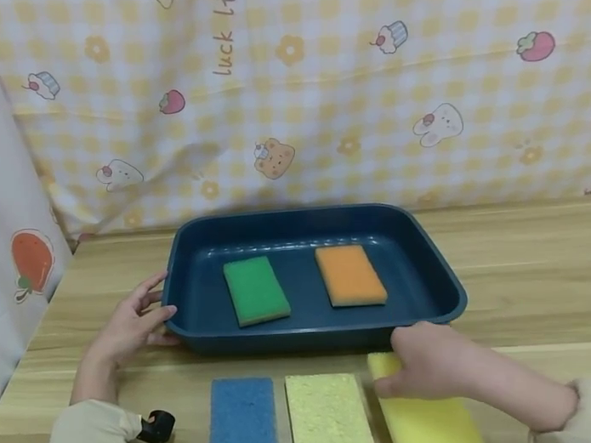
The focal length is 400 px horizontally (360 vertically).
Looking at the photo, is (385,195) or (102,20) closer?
(102,20)

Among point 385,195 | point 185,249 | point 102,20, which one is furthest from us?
point 385,195

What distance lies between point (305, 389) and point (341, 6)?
493 millimetres

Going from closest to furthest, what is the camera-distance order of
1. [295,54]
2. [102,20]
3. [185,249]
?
1. [102,20]
2. [295,54]
3. [185,249]

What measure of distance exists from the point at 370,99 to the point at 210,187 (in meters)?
0.279

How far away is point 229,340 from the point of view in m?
0.481

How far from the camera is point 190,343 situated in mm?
476

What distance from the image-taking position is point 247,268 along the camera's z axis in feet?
1.902

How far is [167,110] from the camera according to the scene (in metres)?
0.536

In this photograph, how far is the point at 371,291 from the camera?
537mm

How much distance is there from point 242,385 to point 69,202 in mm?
427

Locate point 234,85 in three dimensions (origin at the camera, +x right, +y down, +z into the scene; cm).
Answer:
(-8.6, -21.3, 55.3)

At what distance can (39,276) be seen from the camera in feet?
1.739

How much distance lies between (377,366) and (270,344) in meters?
0.126

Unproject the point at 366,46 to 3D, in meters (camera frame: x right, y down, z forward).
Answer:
(0.088, -0.248, 0.528)

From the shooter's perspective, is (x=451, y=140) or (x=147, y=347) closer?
(x=147, y=347)

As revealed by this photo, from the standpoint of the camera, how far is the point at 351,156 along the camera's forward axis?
2.061 ft

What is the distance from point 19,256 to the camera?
1.599 ft

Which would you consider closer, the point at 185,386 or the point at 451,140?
the point at 185,386

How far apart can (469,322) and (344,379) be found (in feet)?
0.641

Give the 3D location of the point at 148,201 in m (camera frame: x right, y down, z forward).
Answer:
(-0.254, -0.039, 0.654)

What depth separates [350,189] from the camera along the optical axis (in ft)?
2.189

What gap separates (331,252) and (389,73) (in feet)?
0.936
